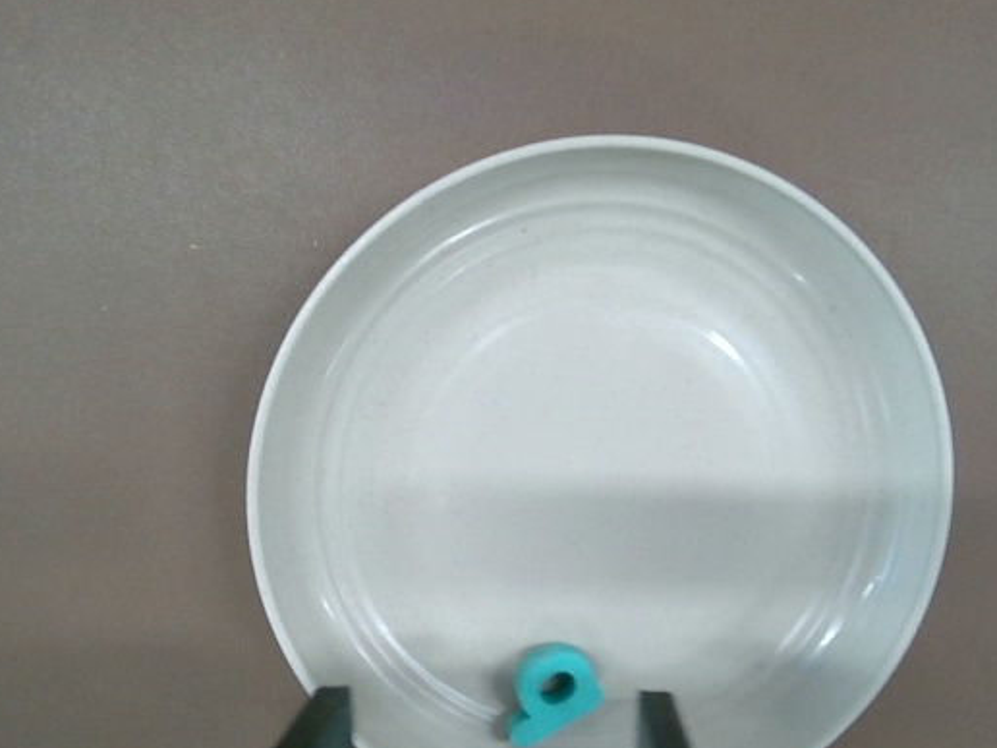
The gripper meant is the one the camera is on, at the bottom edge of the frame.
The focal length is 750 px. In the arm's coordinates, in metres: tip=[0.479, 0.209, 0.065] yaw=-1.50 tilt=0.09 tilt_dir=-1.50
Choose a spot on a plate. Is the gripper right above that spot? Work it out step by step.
Plate: at (609, 402)
Where the gripper would land: (490, 625)
Gap right in the image ≈ 0.037 m
Gap up in the image ≈ 0.068 m
Image right, in the arm's axes = (cos(yaw), sin(yaw)) = (cos(-1.50), sin(-1.50)) = (0.071, -0.997)
Image up, in the arm's axes = (-sin(yaw), cos(yaw)) = (0.997, 0.071)
Move = gap right × image right + gap up × image up = 0.037 × (0.071, -0.997) + 0.068 × (0.997, 0.071) = (0.070, -0.032) m
Goal = tip + move = (0.479, 0.209) + (0.070, -0.032) = (0.549, 0.177) m
Length of the move = √(0.070² + (-0.032)²) = 0.077 m
Lined up (within 0.02 m)? 0.077 ≥ 0.02, so no
